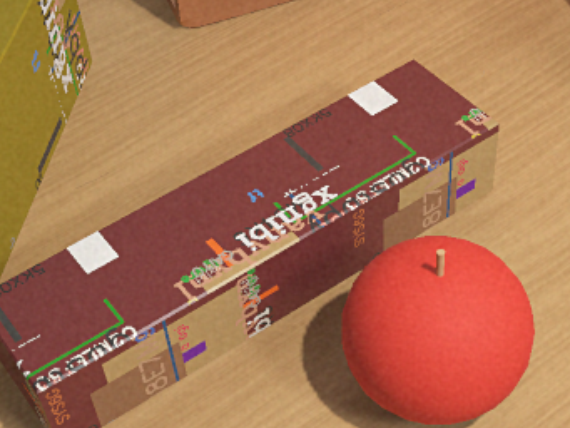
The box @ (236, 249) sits 386 mm from the camera.
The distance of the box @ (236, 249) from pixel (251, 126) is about 109 mm.
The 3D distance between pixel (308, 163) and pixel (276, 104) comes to 85 mm.
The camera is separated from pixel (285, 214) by 395 mm.
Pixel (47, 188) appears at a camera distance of 466 mm.
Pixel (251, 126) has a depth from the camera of 482 mm.
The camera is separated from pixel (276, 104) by 491 mm.
